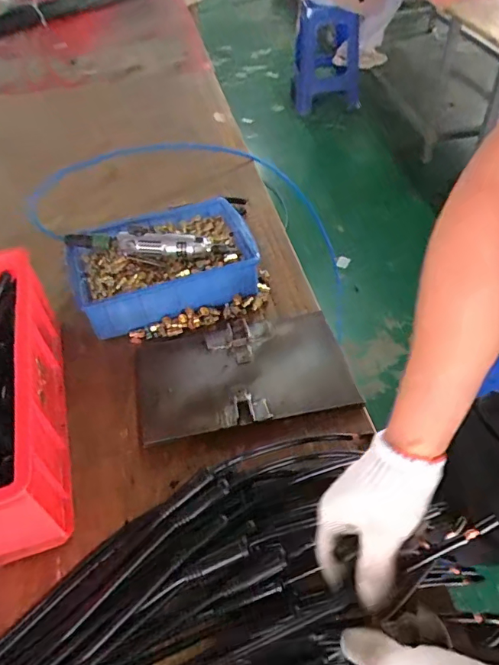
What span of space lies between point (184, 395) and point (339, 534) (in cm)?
30.1

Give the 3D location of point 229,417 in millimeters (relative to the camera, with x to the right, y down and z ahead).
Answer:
(-26, 112, 622)

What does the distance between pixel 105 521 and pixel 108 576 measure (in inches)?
2.64

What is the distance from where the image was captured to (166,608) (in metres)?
0.472

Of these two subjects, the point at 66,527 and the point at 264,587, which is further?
the point at 66,527

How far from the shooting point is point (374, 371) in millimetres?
1574

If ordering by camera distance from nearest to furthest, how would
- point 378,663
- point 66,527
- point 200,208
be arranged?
point 378,663 < point 66,527 < point 200,208

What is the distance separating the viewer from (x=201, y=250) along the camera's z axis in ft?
2.601

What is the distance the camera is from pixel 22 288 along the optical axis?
2.343 ft

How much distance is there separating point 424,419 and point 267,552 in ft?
0.723

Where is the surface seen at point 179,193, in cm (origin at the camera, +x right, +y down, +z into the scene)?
(-15.8, -31.4, 107.9)

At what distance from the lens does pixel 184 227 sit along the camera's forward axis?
86.3cm

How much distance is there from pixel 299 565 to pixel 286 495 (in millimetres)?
74

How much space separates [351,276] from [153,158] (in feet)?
3.574

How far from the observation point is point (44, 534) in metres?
0.539

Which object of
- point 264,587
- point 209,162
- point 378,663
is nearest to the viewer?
point 378,663

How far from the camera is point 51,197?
961 mm

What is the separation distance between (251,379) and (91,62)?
4.764 ft

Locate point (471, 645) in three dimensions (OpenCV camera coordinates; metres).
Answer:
(0.211, 0.298, 0.446)

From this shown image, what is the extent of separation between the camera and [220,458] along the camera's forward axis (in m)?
0.599

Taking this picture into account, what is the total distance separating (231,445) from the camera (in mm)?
609

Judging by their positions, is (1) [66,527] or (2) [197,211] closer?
(1) [66,527]

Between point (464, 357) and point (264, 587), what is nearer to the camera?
point (464, 357)
